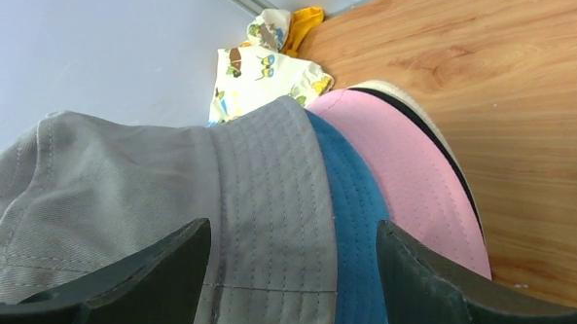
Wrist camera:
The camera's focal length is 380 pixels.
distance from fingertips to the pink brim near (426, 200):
0.074 meters
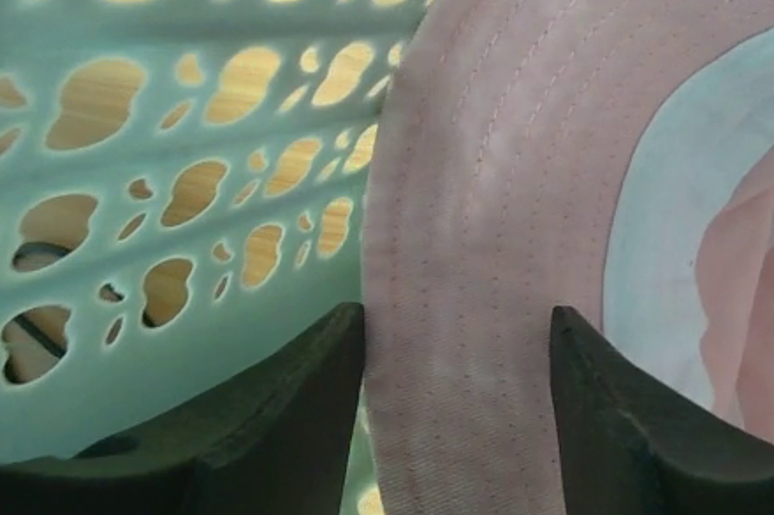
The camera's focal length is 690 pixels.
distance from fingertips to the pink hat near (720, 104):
0.071 meters
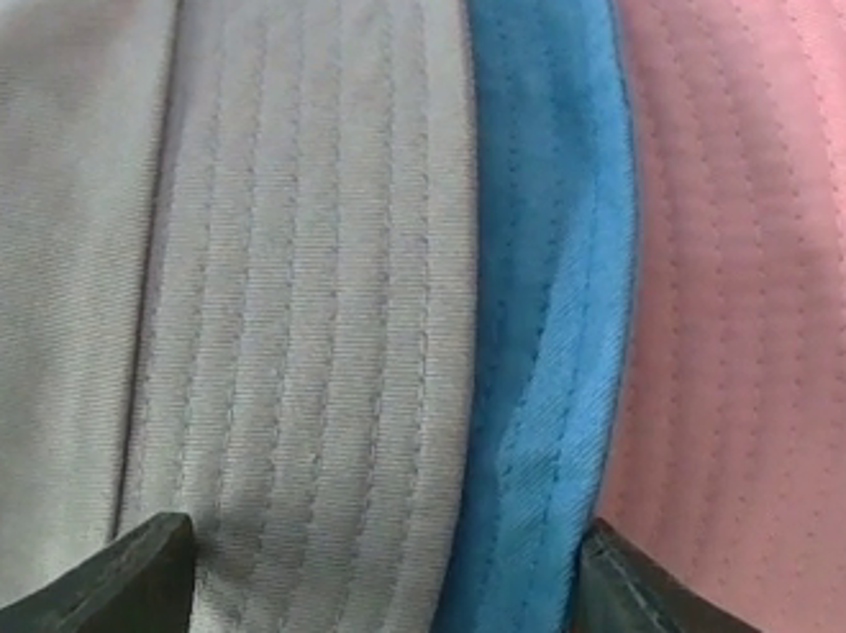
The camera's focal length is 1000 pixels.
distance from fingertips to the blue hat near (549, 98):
0.070 meters
